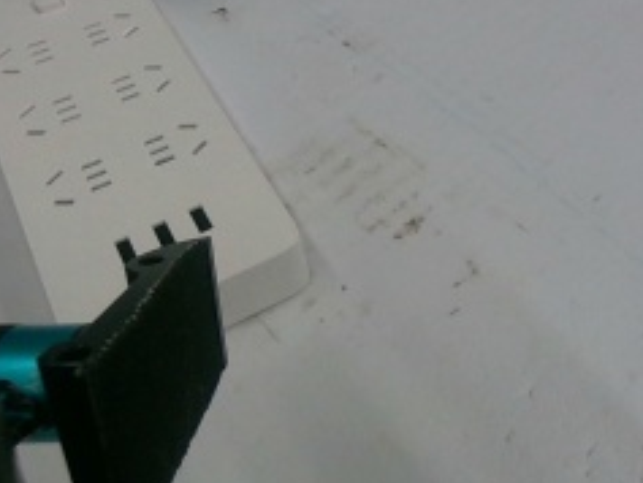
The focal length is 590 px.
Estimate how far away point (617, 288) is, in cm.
23.1
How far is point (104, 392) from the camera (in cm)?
7.3
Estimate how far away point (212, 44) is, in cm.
30.6
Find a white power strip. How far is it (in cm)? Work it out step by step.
Location: (131, 166)
Opposite edges: (12, 190), (227, 114)
Span in pixels = √((227 − 12)² + (190 − 114)²) = 228 px
Actual span ≈ 8.5 cm
Distance = focal length × actual span / span in pixels = 590 × 8.5 / 228 = 22.0 cm
